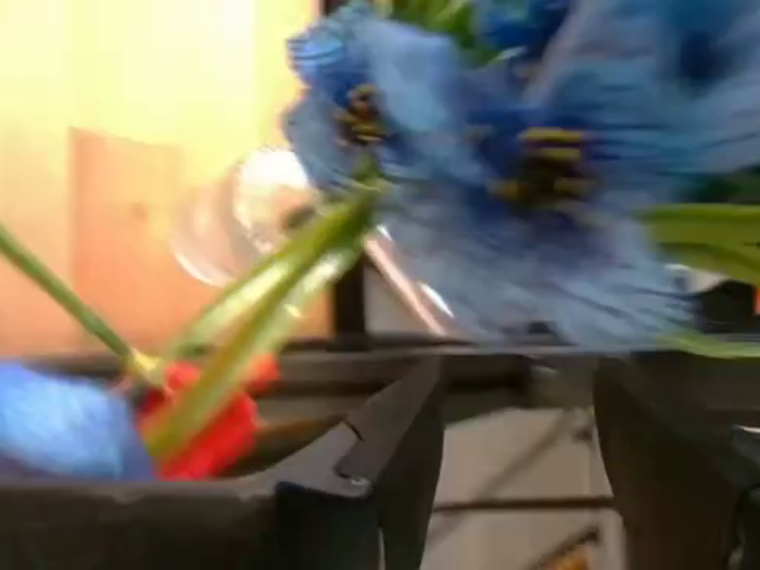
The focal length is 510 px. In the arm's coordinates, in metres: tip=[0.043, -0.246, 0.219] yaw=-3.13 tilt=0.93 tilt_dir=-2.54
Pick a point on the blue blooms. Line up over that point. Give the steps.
Blue blooms: at (548, 159)
Where the gripper would land: (145, 360)
Gap right in the image ≈ -0.008 m (measured in the arm's xy plane; from this camera angle, the point appears right of the landing spot)
Gap up in the image ≈ 0.042 m
Image right, in the arm's axes = (cos(yaw), sin(yaw)) = (cos(-3.13), sin(-3.13)) = (-1.000, -0.012)
Image up, in the arm's axes = (-sin(yaw), cos(yaw)) = (0.012, -1.000)
Move = gap right × image right + gap up × image up = -0.008 × (-1.000, -0.012) + 0.042 × (0.012, -1.000) = (0.009, -0.042) m
Goal = tip + move = (0.043, -0.246) + (0.009, -0.042) = (0.052, -0.288) m
Distance to move = √(0.009² + (-0.042)²) = 0.043 m
Lined up before the move (within 0.02 m)? 0.043 ≥ 0.02, so no
